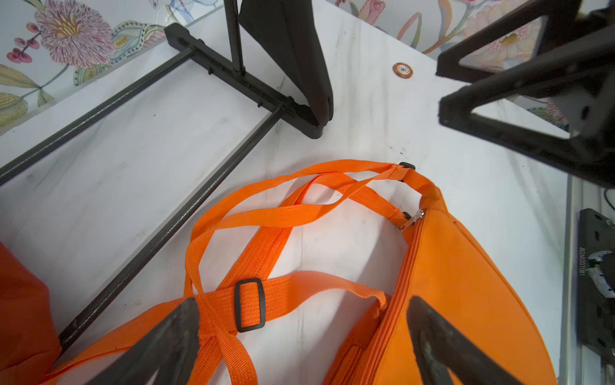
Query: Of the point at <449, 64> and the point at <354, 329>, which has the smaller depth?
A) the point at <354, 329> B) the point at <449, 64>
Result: B) the point at <449, 64>
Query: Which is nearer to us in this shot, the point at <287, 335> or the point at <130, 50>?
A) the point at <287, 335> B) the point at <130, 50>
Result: A) the point at <287, 335>
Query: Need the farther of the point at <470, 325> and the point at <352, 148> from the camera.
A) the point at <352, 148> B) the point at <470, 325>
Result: A) the point at <352, 148>
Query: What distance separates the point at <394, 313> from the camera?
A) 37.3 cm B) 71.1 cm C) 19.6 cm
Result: C) 19.6 cm
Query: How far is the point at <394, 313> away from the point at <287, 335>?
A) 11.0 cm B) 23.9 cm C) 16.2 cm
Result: A) 11.0 cm
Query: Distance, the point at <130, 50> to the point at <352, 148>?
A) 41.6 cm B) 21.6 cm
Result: A) 41.6 cm
